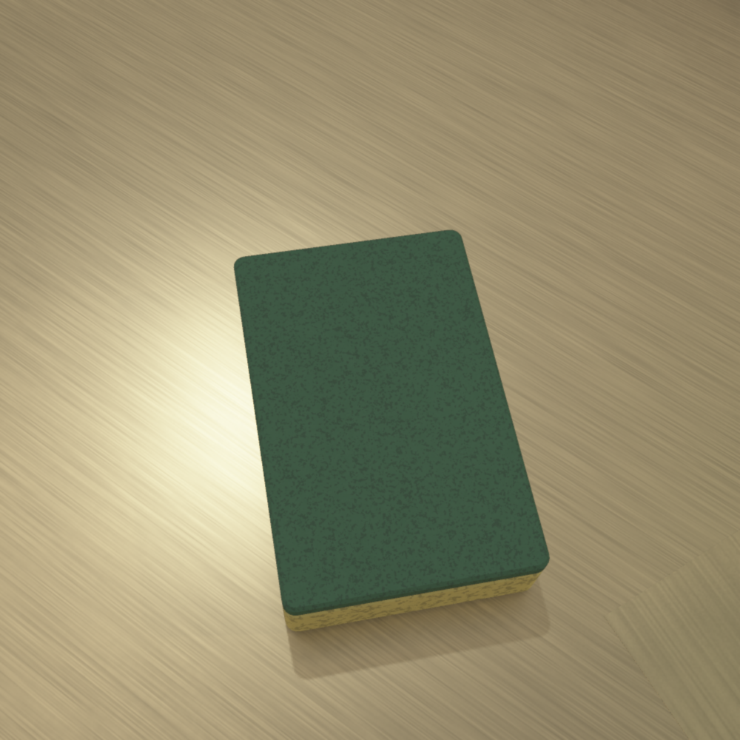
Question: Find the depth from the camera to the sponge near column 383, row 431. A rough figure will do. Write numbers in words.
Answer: Eleven inches

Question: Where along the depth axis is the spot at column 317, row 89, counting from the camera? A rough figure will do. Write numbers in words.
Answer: Fifteen inches

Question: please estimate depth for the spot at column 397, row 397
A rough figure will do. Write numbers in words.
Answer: Eleven inches

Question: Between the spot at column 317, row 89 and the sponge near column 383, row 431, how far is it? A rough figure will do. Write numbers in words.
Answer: Six inches

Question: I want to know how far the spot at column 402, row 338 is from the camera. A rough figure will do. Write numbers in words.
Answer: Eleven inches

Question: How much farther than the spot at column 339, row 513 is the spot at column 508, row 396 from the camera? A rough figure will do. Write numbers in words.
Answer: Two inches

